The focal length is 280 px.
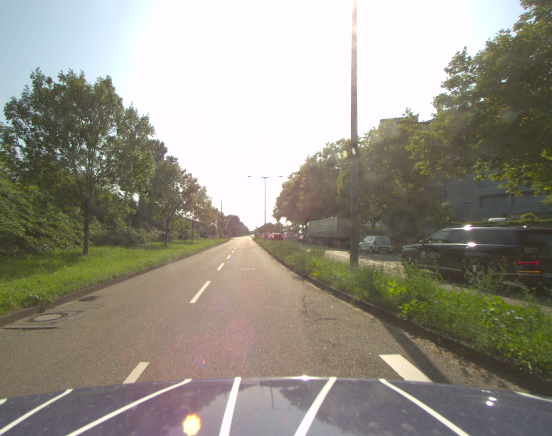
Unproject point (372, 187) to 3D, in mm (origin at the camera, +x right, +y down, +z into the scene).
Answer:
(9027, -2900, 28993)

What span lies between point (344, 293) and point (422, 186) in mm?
28525

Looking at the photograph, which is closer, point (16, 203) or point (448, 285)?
point (448, 285)

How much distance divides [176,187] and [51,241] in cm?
1677

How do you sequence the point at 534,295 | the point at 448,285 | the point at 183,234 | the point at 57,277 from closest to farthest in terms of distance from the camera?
the point at 57,277 < the point at 534,295 < the point at 448,285 < the point at 183,234

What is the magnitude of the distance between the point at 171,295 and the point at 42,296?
9.89ft

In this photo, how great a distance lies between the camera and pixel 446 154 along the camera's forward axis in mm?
16325

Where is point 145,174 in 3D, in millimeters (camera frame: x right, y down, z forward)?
(-7883, -2643, 16102)

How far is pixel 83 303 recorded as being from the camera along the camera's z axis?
21.1ft

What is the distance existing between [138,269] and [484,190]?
6924 centimetres

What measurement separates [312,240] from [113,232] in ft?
95.4

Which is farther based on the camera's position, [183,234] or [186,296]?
[183,234]

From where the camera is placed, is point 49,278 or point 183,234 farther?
point 183,234

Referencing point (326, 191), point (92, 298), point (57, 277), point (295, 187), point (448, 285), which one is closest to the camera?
point (92, 298)

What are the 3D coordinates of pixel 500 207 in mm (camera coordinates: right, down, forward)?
(38331, -1497, 55190)

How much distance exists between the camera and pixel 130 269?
10606mm

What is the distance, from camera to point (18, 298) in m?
5.34

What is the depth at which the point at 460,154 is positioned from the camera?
16199mm

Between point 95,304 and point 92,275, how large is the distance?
8.29 ft

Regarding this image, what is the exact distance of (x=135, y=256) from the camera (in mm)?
15441

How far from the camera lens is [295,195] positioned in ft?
201

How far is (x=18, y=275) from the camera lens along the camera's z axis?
7.76 m

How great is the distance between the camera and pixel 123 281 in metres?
9.15
